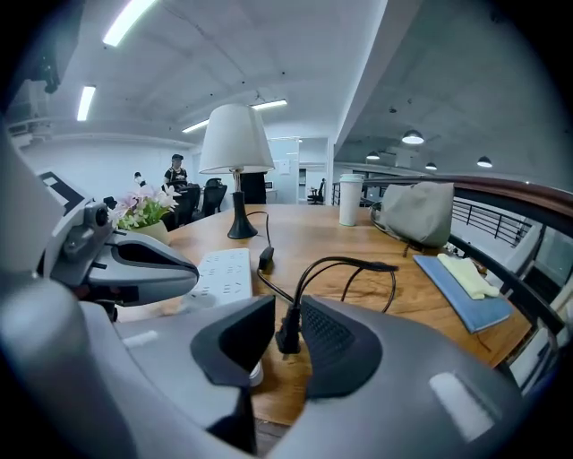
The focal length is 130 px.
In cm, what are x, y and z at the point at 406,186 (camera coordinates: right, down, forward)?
(39.8, -14.2, 35.1)

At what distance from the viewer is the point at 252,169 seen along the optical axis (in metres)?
0.380

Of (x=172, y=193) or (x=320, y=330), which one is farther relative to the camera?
(x=172, y=193)

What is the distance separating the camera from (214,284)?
0.168m

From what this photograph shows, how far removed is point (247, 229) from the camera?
40.5 cm

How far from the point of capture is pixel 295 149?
3.801 meters

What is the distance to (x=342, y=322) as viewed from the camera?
6.2cm

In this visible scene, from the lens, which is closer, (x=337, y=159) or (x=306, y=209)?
(x=306, y=209)

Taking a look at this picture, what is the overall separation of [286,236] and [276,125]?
460.5 cm

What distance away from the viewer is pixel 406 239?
32.3cm

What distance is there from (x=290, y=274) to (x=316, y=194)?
5.695 m

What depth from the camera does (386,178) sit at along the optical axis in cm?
84.5

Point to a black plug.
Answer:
(287, 333)

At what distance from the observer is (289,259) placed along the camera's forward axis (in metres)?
0.281

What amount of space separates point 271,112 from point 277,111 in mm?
173

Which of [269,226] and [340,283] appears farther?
[269,226]

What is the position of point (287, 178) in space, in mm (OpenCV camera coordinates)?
(39, -1579, 4050)

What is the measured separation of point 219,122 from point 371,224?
0.605 m
